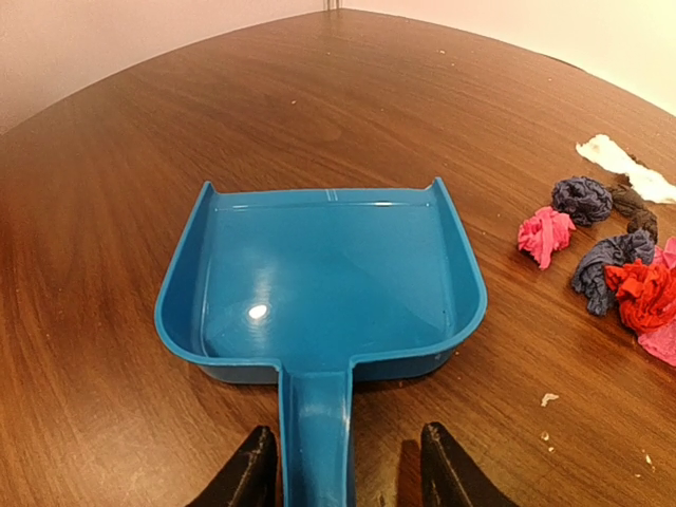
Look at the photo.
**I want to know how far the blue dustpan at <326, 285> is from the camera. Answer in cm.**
14.1 centimeters.

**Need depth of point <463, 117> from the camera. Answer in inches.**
10.0 inches.

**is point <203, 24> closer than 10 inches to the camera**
No.

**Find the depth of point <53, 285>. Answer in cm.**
14.7 centimeters.

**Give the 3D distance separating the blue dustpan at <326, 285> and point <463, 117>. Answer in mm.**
191 millimeters.

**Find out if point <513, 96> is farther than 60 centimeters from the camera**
No.

